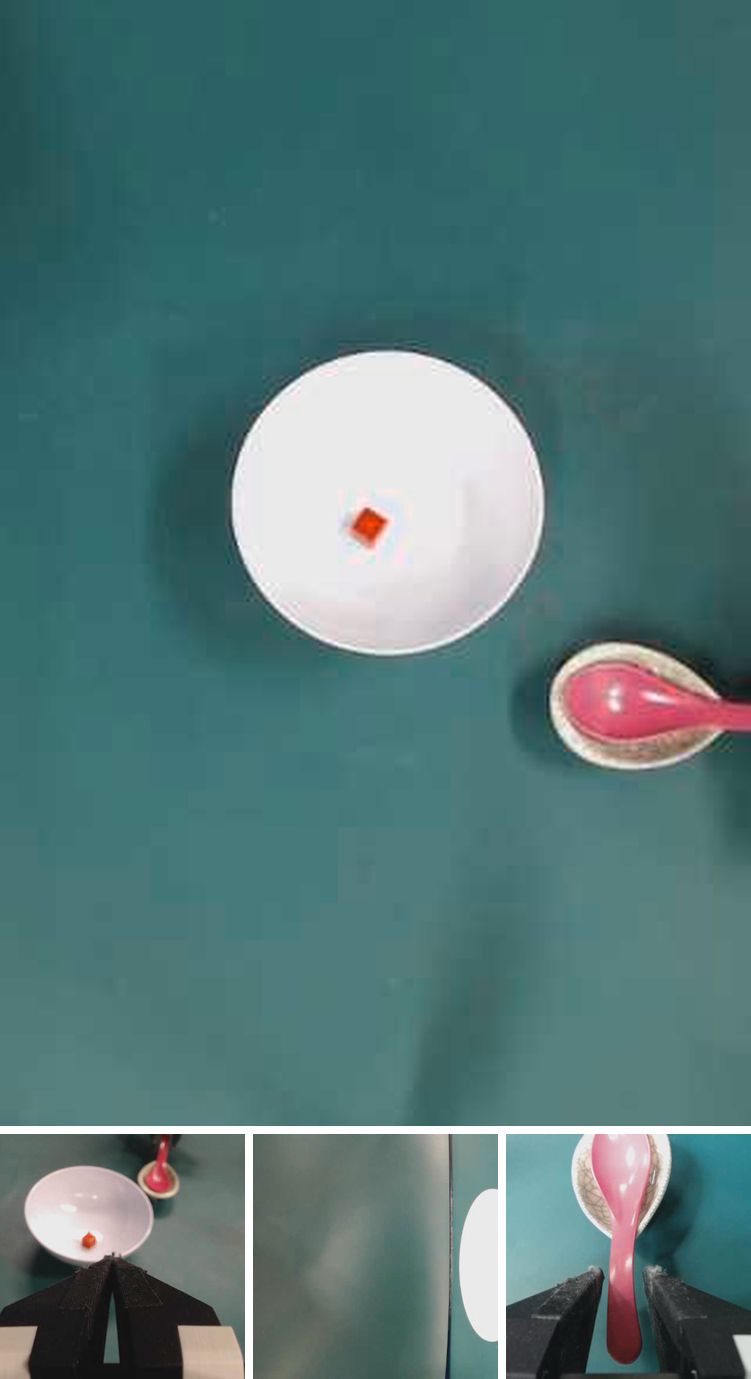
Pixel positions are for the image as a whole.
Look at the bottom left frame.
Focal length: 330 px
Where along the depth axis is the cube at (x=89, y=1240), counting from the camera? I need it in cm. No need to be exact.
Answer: 30
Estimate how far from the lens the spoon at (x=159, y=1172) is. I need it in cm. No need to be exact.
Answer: 36
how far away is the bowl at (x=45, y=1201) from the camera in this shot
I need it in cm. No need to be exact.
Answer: 30
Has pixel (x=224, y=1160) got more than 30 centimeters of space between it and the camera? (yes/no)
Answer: yes
